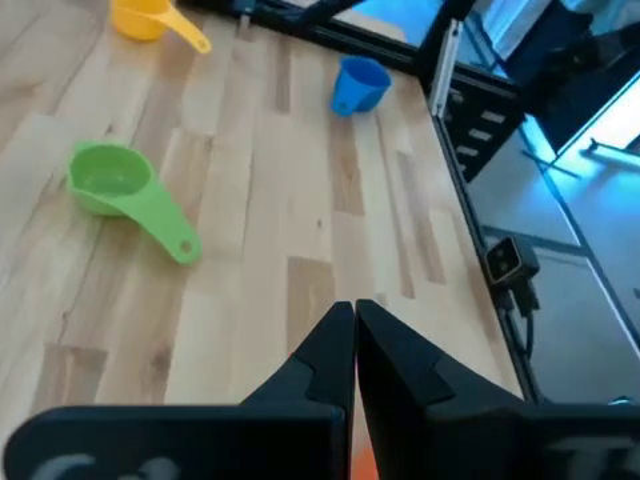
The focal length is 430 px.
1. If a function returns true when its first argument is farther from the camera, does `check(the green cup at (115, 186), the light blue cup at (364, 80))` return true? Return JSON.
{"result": "no"}
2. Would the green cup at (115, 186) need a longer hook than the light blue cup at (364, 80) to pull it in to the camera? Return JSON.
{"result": "no"}
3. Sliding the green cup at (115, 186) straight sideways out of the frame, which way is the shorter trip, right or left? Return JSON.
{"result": "left"}
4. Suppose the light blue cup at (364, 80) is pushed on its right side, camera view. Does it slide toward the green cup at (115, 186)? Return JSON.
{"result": "yes"}
